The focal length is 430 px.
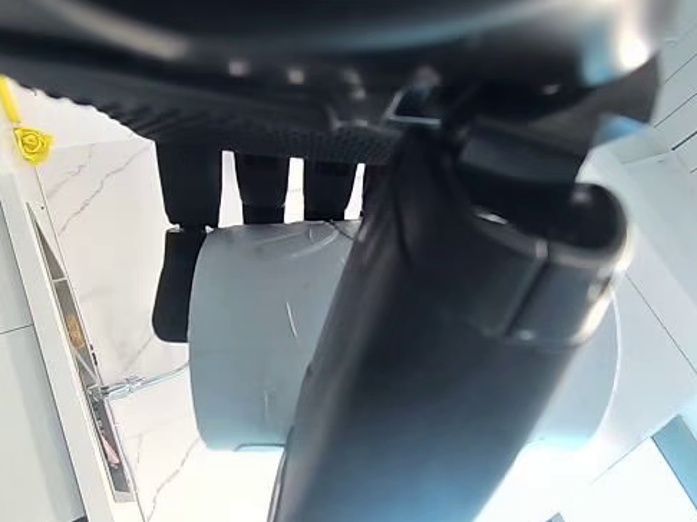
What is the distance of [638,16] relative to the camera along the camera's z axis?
47 millimetres

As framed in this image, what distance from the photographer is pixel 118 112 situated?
0.061 metres

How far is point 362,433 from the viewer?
0.064 metres

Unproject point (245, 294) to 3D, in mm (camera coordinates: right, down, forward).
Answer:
(-24, 8, 102)

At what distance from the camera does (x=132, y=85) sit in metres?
0.050

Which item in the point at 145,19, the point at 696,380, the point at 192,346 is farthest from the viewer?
the point at 696,380

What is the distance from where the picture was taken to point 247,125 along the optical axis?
68 mm

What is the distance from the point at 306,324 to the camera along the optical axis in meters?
0.096

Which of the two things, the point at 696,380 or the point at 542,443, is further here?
the point at 696,380

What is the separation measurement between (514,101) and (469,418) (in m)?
0.042

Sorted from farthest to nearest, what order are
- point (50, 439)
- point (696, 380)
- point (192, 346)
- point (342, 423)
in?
1. point (696, 380)
2. point (50, 439)
3. point (192, 346)
4. point (342, 423)

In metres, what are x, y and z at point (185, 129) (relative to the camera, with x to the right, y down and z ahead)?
(-0.029, -0.023, 0.077)

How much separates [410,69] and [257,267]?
6.9 centimetres

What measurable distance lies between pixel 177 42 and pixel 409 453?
2.41 inches

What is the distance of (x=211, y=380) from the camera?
9.7cm

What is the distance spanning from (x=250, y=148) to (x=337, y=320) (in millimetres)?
47

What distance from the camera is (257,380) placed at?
9.5 centimetres

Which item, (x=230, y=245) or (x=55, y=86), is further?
(x=230, y=245)

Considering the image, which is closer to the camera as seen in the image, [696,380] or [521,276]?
[521,276]

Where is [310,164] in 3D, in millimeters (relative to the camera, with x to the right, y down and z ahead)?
(-12, -30, 133)

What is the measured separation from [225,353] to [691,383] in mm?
2104

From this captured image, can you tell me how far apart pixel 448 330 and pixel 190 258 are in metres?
0.095

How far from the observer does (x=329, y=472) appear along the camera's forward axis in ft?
0.227
